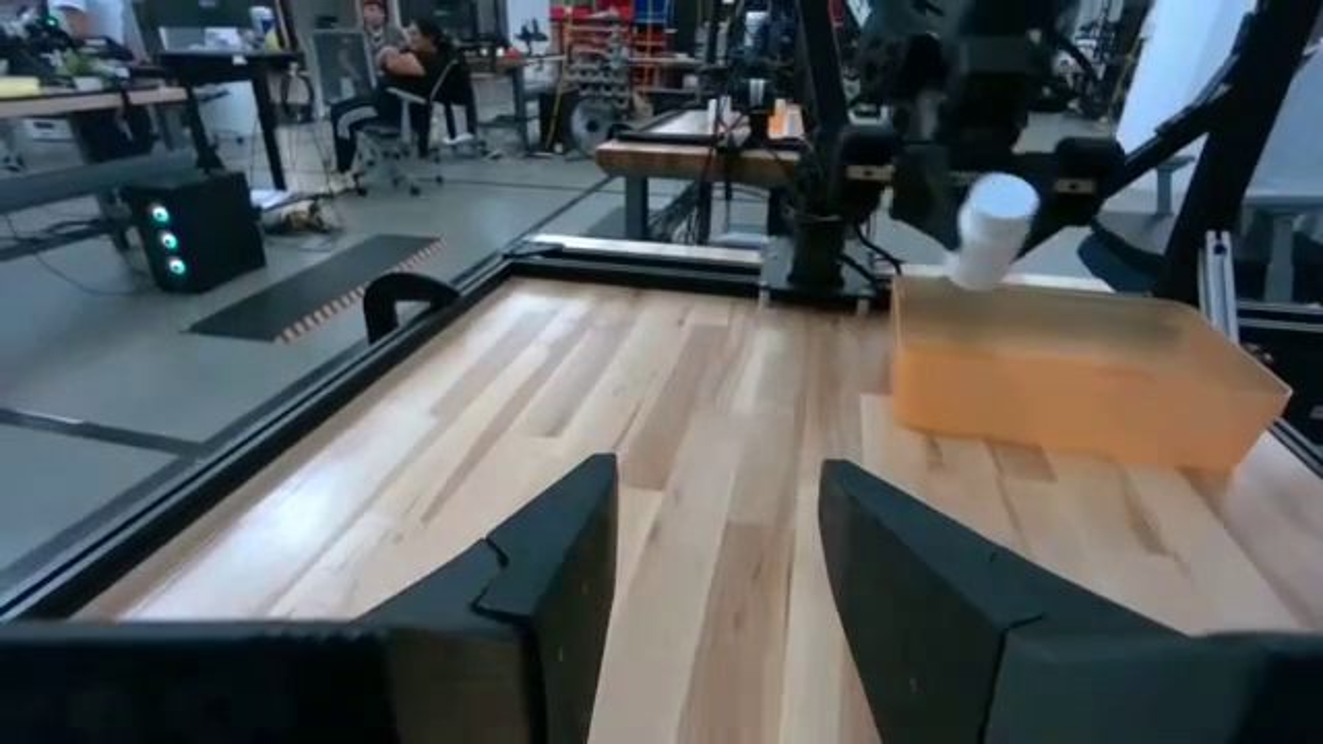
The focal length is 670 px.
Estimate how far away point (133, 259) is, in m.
3.50
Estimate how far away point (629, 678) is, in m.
0.32
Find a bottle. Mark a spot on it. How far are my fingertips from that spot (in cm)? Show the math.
Where the fingertips would meet: pixel (728, 494), depth: about 11.0 cm
Bottle: pixel (999, 209), depth: about 41.6 cm
Forward = object depth - fingertip depth = 41.6 - 11.0 = 30.6 cm
Right of the fingertips: about 19.8 cm
Down from the fingertips: about -12.4 cm
Distance = sqrt(forward^2 + right^2 + down^2) = sqrt(30.6^2 + 19.8^2 + (-12.4)^2) = 38.5 cm
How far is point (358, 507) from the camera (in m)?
0.43
